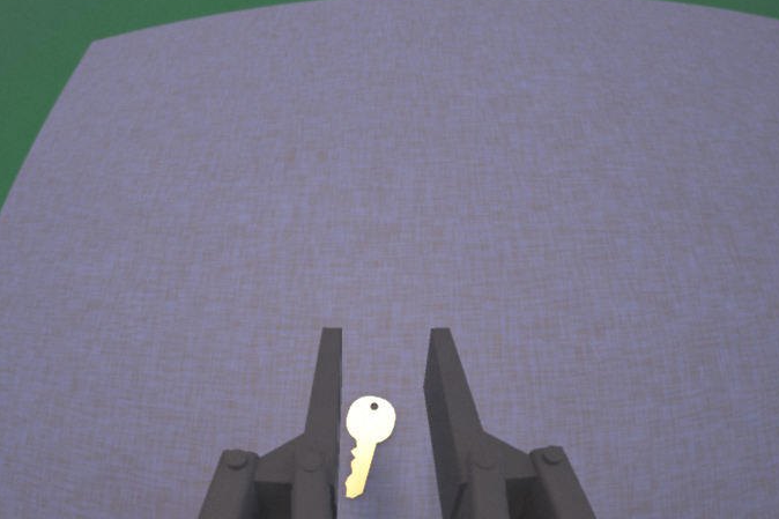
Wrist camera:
Q1. Going 0.041 meters along the direction the fingers point: short of the key still?
A: Yes B: No
A1. B

Q2. am I lined up on the spot at [390, 67] to within 0.025 meters
A: Yes B: No
A2. B

Q3. How much left-right adjustment before the fingers are lined up with the key?
A3. left: 0.003 meters

Q4. I want to know how far the spot at [650, 306] is from the camera.
A: 0.204 meters B: 0.438 meters
A4. A

Q5. How far is the spot at [390, 67] beyond where the jaws currently end, along the gripper axis?
A: 0.448 meters B: 0.112 meters C: 0.893 meters D: 0.224 meters
A5. D

Q6. Where is the spot at [650, 306] left-right relative to the gripper fingers, and how far?
A: right: 0.133 meters B: left: 0.133 meters
A6. A

